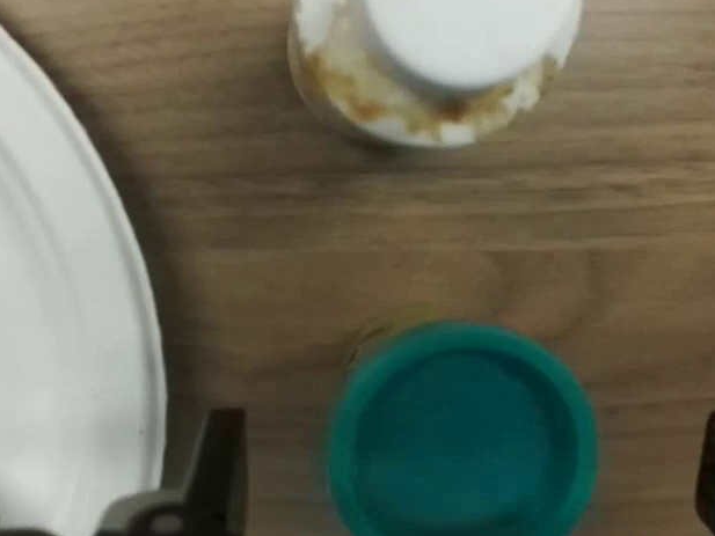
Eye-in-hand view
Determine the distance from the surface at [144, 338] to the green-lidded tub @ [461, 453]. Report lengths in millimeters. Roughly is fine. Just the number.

73

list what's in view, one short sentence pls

A white plate or similar round dish, a white container with brown stains, a round teal lid or container, and dark gripper parts at the edges, all over a wood-grain surface.

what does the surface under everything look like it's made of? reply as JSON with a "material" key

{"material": "wood or wood-effect laminate"}

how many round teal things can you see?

just one

